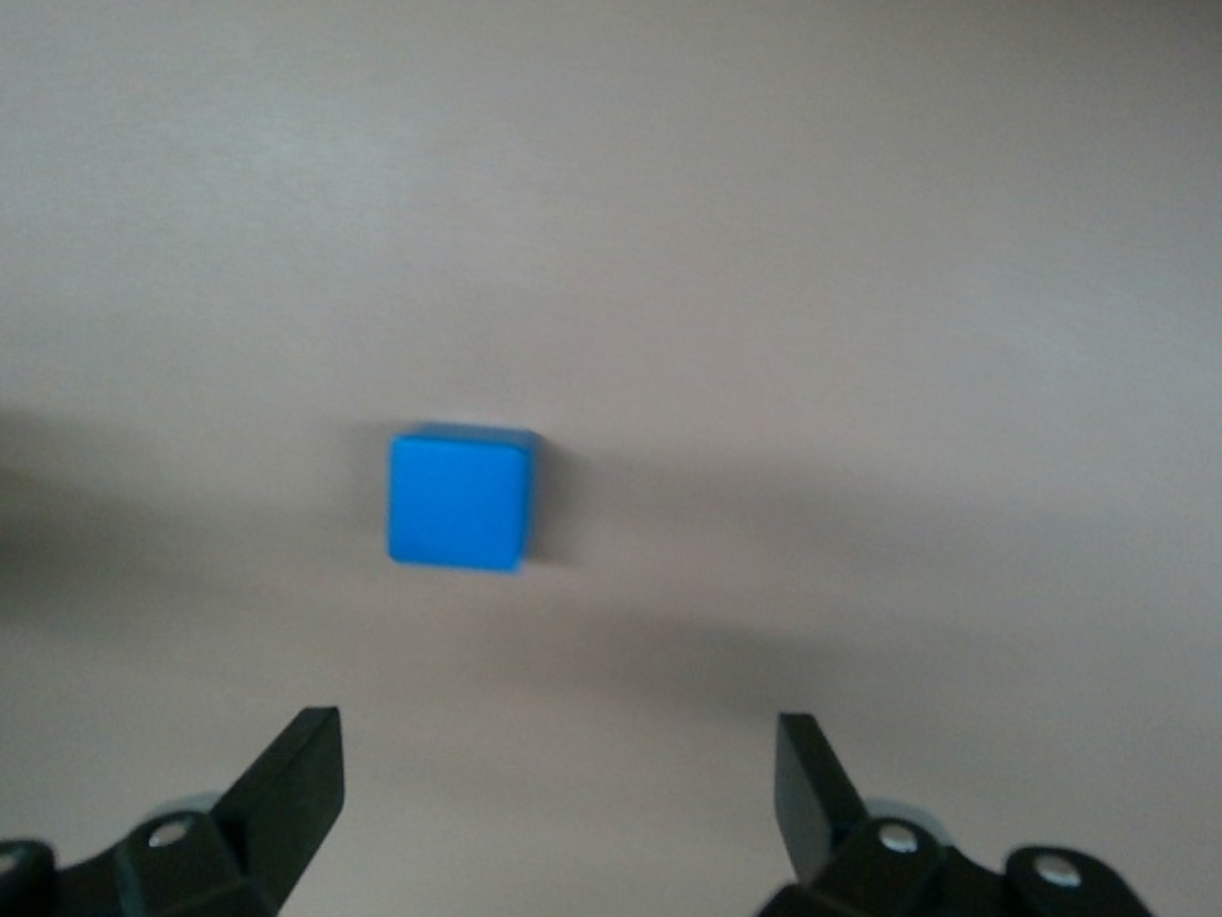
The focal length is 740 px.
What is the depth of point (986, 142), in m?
0.304
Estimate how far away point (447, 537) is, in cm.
27.9
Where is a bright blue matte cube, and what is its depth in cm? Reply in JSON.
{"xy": [461, 478], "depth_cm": 27.6}
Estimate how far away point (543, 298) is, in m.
0.312
